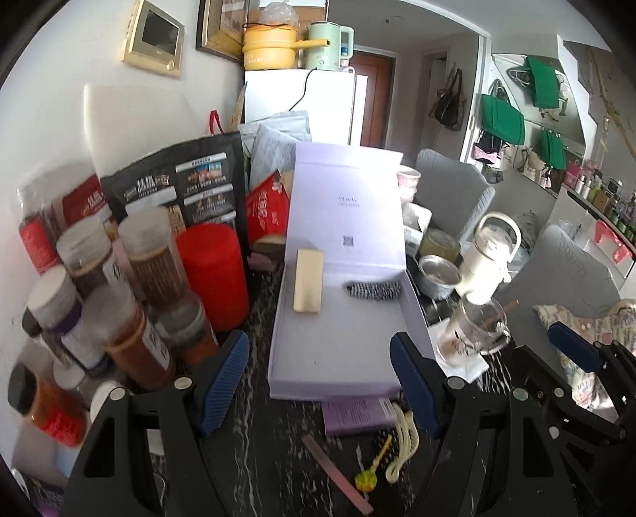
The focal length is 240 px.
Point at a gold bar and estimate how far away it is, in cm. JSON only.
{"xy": [308, 280], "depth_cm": 38.5}
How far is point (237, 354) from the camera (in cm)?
10.0
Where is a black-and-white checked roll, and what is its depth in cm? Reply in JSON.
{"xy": [373, 289], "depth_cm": 43.6}
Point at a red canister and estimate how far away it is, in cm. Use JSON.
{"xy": [214, 274], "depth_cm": 29.5}
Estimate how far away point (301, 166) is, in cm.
47.9
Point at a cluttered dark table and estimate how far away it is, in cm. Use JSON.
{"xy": [262, 457], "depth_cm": 22.6}
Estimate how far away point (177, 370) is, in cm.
22.8
